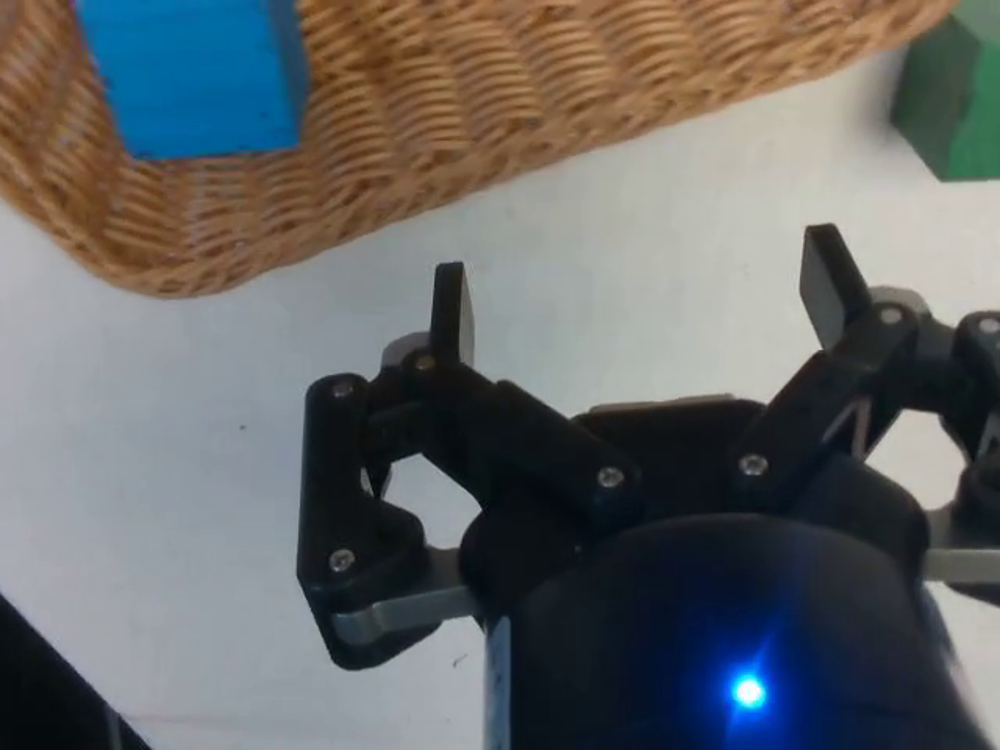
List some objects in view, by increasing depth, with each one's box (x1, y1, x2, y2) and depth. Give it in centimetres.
1. blue block: [78, 0, 309, 158]; 26.6 cm
2. wicker basket: [0, 0, 955, 297]; 31.1 cm
3. green block: [892, 0, 1000, 181]; 31.2 cm

